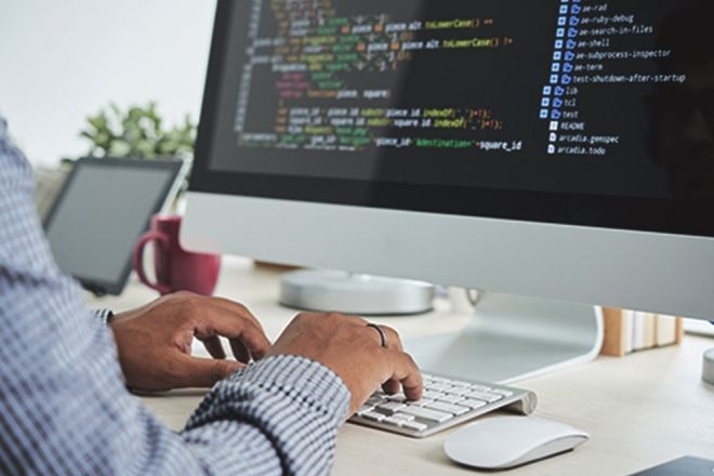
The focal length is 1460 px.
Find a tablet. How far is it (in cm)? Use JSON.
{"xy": [107, 216], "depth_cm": 189.2}
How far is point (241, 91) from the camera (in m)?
1.510
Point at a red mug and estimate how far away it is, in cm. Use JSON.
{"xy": [175, 261], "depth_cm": 172.5}
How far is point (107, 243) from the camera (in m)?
1.861
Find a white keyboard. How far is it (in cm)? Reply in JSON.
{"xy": [440, 407], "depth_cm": 115.8}
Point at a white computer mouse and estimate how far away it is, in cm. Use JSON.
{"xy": [511, 441], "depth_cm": 105.2}
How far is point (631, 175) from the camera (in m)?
1.215
